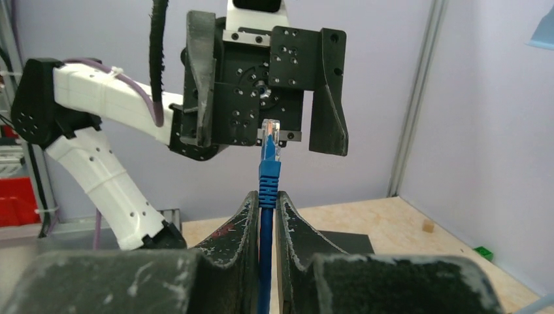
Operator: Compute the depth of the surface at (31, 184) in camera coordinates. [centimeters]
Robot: 66.3 centimeters
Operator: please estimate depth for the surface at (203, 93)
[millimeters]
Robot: 184 millimeters
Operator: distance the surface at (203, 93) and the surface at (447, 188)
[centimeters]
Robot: 84.2 centimeters
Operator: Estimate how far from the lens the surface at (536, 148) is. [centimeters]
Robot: 60.9 centimeters
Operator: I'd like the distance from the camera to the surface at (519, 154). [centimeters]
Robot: 63.8 centimeters
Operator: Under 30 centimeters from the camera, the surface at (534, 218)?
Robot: nope
